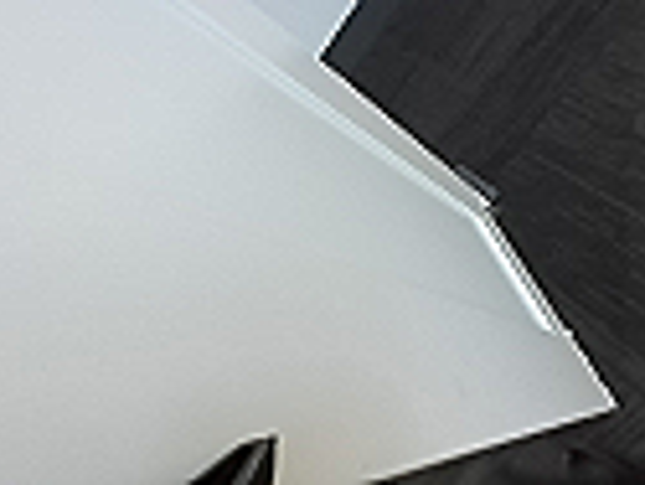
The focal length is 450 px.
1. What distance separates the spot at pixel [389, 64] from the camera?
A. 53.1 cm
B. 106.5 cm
B
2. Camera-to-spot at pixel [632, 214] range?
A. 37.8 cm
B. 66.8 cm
B
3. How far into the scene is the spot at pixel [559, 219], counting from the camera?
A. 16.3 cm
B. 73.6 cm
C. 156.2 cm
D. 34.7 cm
B
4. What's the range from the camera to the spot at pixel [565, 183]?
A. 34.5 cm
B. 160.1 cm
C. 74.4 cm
C
